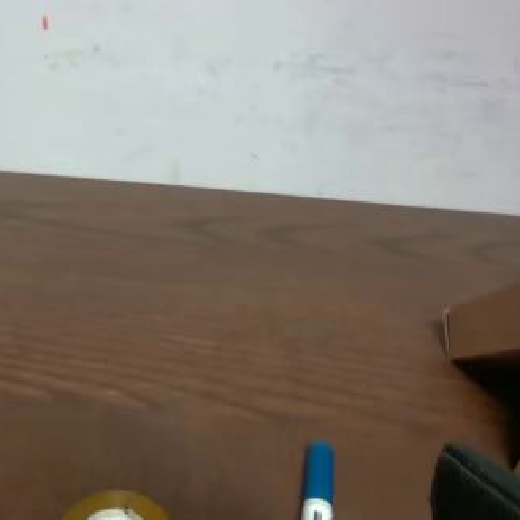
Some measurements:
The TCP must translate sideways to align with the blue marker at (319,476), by 0.069 m right.
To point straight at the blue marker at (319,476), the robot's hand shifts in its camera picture down.
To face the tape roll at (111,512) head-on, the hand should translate 0.035 m left and 0.128 m down.
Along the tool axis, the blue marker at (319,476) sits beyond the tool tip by 0.126 m.
